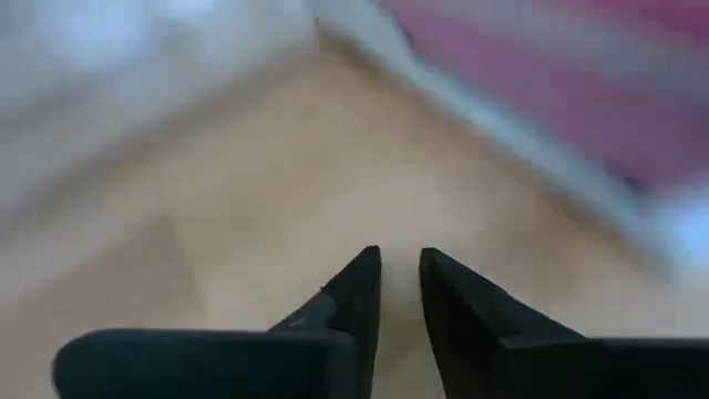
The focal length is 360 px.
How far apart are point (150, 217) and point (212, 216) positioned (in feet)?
0.083

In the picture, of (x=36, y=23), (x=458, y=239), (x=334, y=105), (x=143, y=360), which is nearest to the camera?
(x=143, y=360)

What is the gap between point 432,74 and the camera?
0.151 metres

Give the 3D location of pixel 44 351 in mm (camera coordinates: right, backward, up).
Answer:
(-107, -121, -51)

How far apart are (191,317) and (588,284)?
0.130 meters

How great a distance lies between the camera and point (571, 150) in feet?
0.429

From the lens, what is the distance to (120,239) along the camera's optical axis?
0.135 m

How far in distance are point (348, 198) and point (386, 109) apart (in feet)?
0.140

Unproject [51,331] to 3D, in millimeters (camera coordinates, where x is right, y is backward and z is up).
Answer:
(-107, -124, -45)

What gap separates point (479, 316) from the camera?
0.210ft

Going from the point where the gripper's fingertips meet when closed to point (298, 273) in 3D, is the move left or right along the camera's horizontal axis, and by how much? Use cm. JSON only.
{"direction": "left", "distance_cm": 3.0}

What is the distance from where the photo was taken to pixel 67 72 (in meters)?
0.173

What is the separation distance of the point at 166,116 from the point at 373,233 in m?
0.107

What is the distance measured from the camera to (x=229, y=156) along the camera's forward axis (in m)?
0.145

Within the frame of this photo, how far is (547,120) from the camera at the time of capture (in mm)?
136

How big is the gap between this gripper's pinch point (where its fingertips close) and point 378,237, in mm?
17

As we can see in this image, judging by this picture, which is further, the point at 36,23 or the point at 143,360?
the point at 36,23

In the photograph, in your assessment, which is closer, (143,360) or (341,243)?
(143,360)

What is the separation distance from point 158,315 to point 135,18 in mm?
154

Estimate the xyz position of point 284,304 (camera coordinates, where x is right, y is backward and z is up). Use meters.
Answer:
(-0.024, -0.119, -0.033)

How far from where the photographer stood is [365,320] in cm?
6.7

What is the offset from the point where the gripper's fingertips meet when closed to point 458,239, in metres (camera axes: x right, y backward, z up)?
(0.024, -0.012, 0.007)

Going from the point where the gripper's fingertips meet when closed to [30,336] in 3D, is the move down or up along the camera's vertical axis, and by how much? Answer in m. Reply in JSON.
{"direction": "down", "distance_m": 0.027}

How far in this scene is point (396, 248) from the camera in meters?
0.122

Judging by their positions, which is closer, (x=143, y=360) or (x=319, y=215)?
(x=143, y=360)

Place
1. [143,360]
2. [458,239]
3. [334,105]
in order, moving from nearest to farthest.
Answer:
[143,360] → [458,239] → [334,105]

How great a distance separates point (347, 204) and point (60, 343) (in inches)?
4.31
